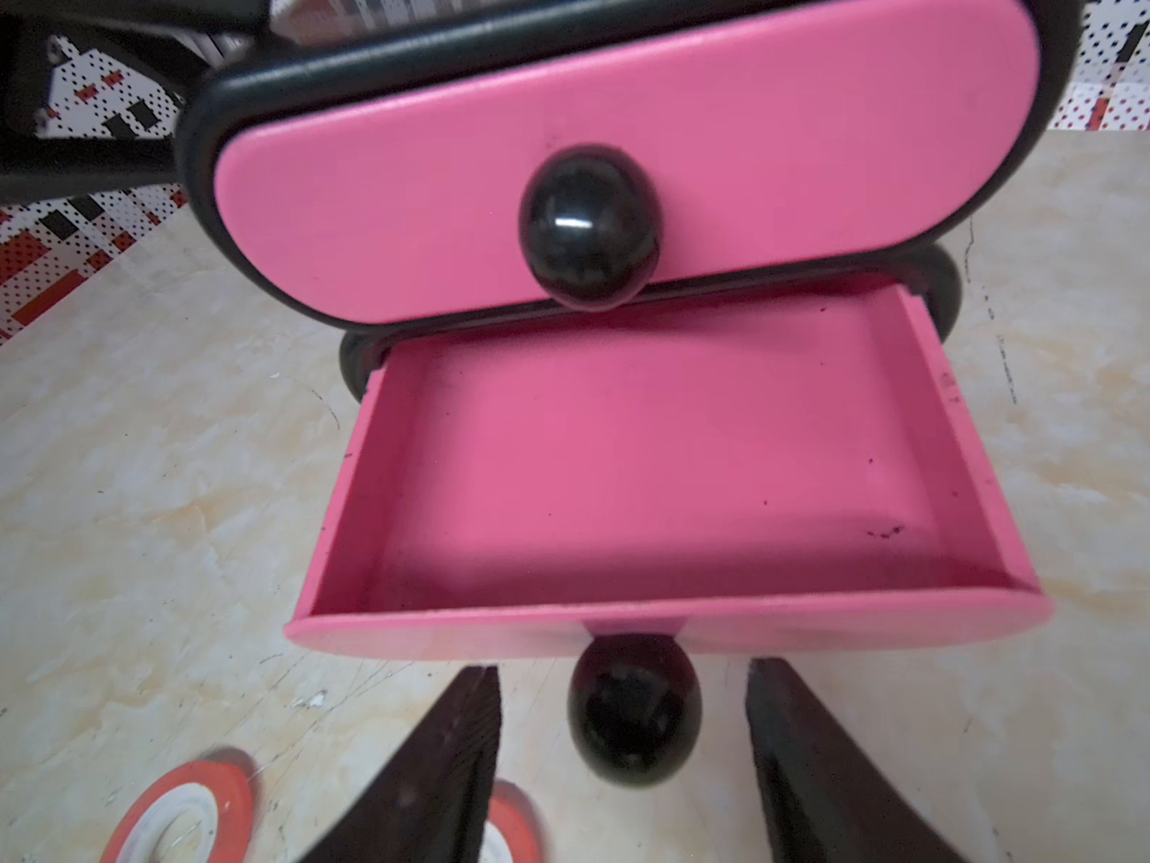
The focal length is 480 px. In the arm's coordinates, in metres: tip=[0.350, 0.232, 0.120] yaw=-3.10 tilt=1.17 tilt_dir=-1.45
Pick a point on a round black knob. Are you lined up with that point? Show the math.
Round black knob: pixel (591, 213)
Where the gripper would land if lowered straight down: (631, 716)
Error right in the picture ≈ 0.004 m
Error up in the picture ≈ 0.068 m
Picture right, in the arm's axes = (cos(yaw), sin(yaw)) = (cos(-3.10), sin(-3.10)) = (-0.999, -0.042)
Picture up, in the arm's axes = (-sin(yaw), cos(yaw)) = (0.042, -0.999)
Move = error right × picture right + error up × picture up = 0.004 × (-0.999, -0.042) + 0.068 × (0.042, -0.999) = (-0.001, -0.068) m
New position = tip + move = (0.350, 0.232) + (-0.001, -0.068) = (0.349, 0.164) m
Length of the move = √((-0.001)² + (-0.068)²) = 0.068 m
Lined up (within 0.02 m)? 0.068 ≥ 0.02, so no
